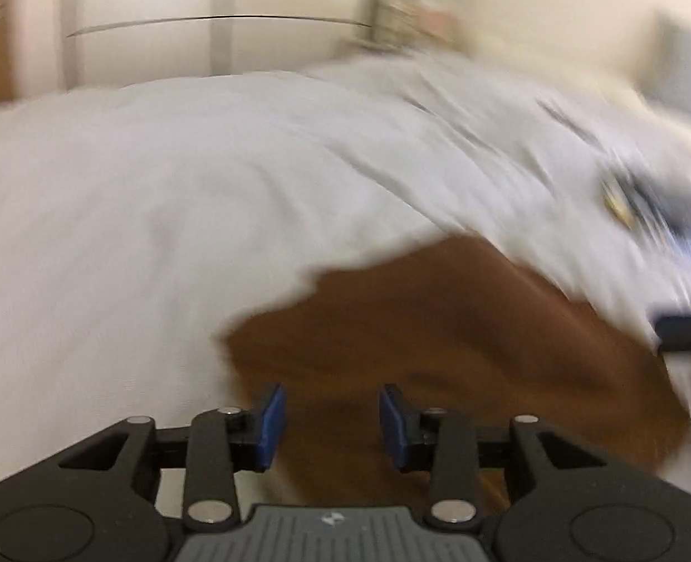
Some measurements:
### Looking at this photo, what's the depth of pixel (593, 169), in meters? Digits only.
0.643

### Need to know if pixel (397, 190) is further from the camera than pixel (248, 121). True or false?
False

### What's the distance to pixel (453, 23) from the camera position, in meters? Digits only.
1.758

